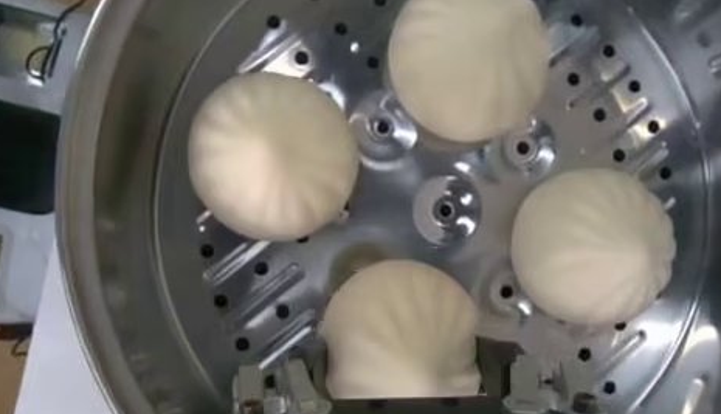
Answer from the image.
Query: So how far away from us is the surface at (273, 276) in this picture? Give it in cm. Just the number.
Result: 25.2
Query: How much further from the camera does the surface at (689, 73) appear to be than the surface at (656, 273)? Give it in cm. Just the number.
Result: 3.2
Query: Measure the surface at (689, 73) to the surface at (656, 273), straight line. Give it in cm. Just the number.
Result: 10.2
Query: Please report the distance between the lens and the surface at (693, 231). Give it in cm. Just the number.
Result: 24.0
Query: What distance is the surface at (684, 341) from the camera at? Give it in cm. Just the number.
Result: 23.5
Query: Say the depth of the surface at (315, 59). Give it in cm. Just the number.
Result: 26.1
